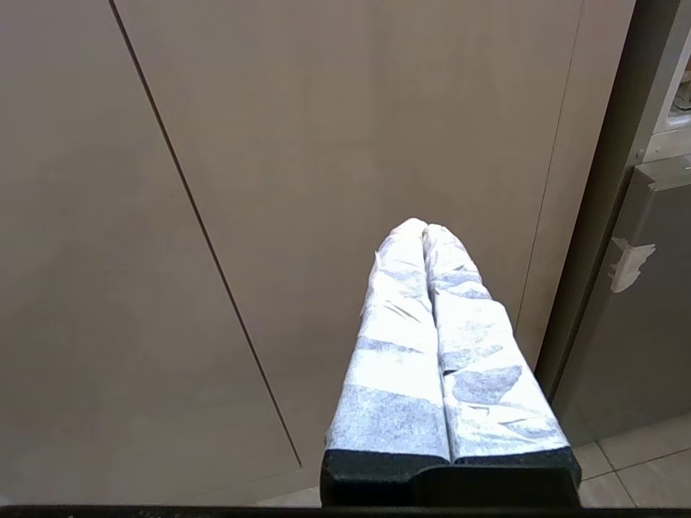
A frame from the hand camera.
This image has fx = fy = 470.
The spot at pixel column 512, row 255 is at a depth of 70 centimeters.
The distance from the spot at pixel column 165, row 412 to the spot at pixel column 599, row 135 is 81 centimeters.
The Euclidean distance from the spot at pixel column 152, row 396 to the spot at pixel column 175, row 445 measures 18 centimeters.
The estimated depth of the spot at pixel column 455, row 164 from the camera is 57 centimeters.
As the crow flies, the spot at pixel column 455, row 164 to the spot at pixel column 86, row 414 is 69 centimeters.
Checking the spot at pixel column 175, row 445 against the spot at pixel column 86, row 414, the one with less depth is the spot at pixel column 86, row 414.
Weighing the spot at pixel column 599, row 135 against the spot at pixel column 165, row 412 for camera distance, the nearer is the spot at pixel column 599, row 135.
